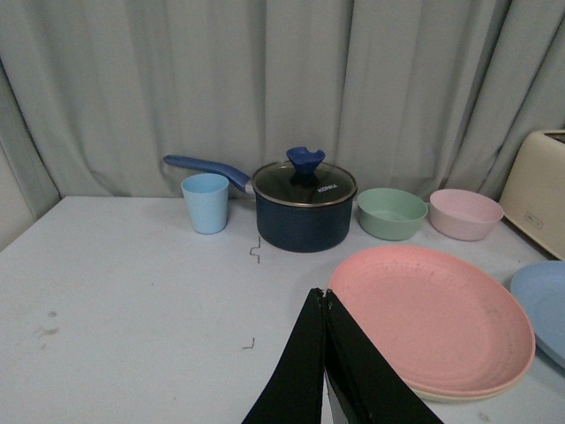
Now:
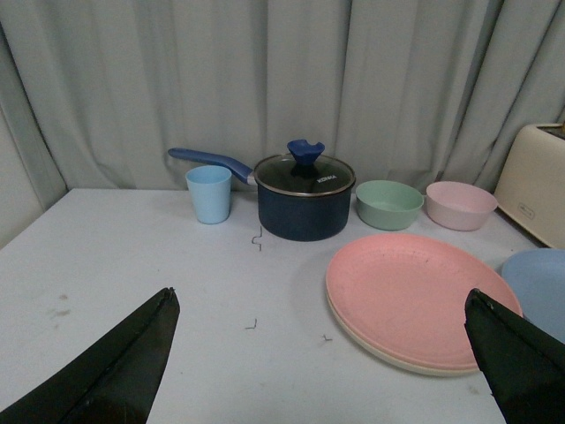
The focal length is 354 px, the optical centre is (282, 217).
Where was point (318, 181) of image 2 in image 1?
[318, 191]
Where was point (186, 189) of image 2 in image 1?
[182, 197]
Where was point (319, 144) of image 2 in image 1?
[319, 152]
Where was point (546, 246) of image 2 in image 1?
[555, 257]
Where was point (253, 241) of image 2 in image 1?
[251, 252]
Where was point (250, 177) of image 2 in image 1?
[248, 186]
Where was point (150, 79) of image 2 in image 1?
[144, 85]
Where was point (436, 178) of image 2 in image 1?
[440, 185]
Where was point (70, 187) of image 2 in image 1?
[63, 195]
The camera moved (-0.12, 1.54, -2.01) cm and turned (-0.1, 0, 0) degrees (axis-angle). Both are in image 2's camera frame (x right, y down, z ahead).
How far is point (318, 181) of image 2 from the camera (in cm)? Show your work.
Match in image 1: (318, 191)
Lens distortion: small
With the camera's turn undone = (318, 191) rotated by (0.1, 0, 0) degrees = (318, 190)
Disparity in y = 190 − 181 = 9 px, too small to triangulate
Depth by eye ≈ 54.5 cm
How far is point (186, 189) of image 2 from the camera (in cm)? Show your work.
Match in image 1: (182, 197)
Lens distortion: small
With the camera's turn undone = (182, 197) rotated by (0.1, 0, 0) degrees = (182, 196)
Disparity in y = 196 − 189 = 7 px, too small to triangulate
Depth by eye ≈ 71.8 cm
